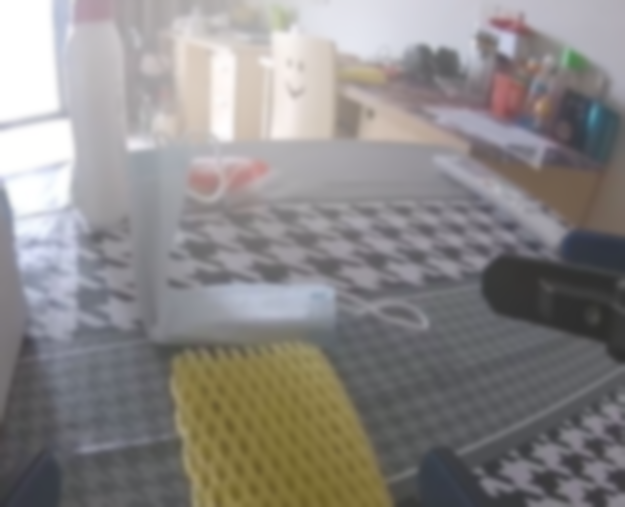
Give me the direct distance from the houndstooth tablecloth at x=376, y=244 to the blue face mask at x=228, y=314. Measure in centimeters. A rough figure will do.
The straight-line distance between the houndstooth tablecloth at x=376, y=244 and the blue face mask at x=228, y=314 is 14 centimeters.

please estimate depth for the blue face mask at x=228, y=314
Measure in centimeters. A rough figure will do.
Looking through the camera, the blue face mask at x=228, y=314 is about 20 centimeters away.

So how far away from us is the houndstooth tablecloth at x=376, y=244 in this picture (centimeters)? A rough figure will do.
Seen from the camera, the houndstooth tablecloth at x=376, y=244 lies at a depth of 31 centimeters.

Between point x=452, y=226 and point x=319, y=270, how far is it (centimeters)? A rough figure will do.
The vector from point x=319, y=270 to point x=452, y=226 has a length of 15 centimeters.

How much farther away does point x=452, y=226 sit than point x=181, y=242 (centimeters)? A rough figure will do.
The extra depth of point x=452, y=226 over point x=181, y=242 is 9 centimeters.

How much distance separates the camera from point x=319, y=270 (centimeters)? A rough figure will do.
The range from the camera to point x=319, y=270 is 27 centimeters.

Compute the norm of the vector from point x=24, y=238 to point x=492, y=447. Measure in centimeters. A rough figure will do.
Measured in 3D, the distance from point x=24, y=238 to point x=492, y=447 is 32 centimeters.

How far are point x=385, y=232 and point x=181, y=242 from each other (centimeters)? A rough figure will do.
A string stretched from point x=385, y=232 to point x=181, y=242 would measure 15 centimeters.

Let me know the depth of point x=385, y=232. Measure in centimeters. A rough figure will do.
Point x=385, y=232 lies at roughly 33 centimeters from the camera.

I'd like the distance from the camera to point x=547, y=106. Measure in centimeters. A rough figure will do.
By my estimate, point x=547, y=106 is 96 centimeters from the camera.

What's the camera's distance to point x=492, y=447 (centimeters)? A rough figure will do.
Point x=492, y=447 sits 17 centimeters from the camera.

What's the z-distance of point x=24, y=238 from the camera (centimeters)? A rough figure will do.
From the lens, point x=24, y=238 is about 26 centimeters away.

